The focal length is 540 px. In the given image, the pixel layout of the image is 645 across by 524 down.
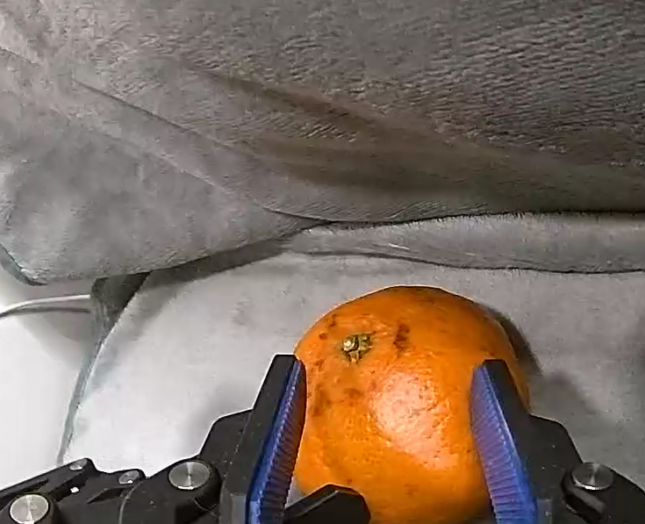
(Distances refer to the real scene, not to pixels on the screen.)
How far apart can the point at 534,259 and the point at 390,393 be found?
75 mm

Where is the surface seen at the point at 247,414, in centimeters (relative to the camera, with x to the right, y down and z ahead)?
(-1.5, 3.0, 10.4)

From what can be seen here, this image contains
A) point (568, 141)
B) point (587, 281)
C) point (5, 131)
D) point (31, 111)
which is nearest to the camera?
point (568, 141)

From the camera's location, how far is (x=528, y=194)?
0.503ft

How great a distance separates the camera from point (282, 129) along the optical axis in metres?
0.149

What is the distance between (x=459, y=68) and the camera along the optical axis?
0.321 feet

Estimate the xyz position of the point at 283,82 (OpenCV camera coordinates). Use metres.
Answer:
(-0.010, -0.042, 0.123)

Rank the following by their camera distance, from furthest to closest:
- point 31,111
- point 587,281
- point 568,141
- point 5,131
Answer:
point 5,131, point 31,111, point 587,281, point 568,141

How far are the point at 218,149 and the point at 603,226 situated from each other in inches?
5.23

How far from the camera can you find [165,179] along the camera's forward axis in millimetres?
223

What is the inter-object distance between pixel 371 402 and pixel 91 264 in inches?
7.37

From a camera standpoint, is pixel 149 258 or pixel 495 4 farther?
pixel 149 258

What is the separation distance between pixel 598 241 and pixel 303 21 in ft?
0.373

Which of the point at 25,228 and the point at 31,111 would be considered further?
the point at 25,228

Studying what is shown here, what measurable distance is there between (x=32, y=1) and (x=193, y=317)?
17.8 centimetres

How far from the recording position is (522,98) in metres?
0.100

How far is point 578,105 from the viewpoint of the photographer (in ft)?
0.313

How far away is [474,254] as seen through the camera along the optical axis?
183 mm

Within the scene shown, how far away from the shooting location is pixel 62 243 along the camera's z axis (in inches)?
9.87

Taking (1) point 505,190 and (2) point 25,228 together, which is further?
(2) point 25,228

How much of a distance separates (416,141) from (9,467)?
321 mm

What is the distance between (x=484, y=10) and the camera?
8.1 cm

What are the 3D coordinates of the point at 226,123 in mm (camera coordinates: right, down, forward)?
(-29, -41, 155)
